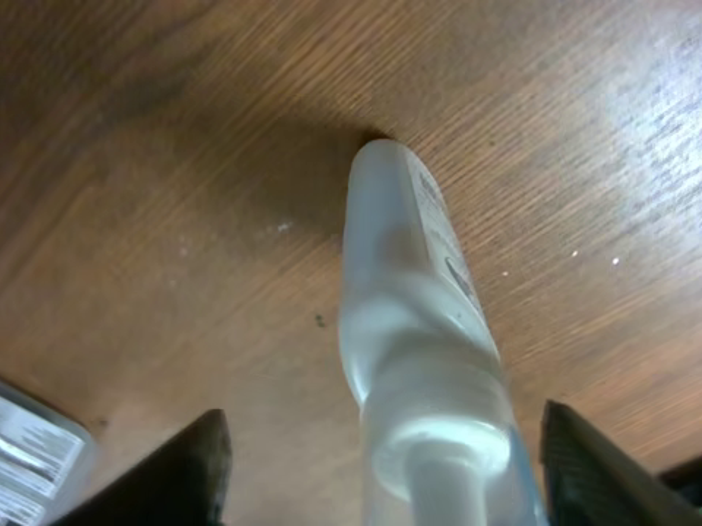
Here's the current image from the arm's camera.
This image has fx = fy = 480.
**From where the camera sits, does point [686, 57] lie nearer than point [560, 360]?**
yes

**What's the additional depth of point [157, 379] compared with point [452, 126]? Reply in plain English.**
The front-to-back separation from point [452, 126] back to point [157, 379] is 2.7 inches.

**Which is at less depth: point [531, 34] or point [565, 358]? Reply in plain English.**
Of the two, point [531, 34] and point [565, 358], the one nearest the camera is point [531, 34].

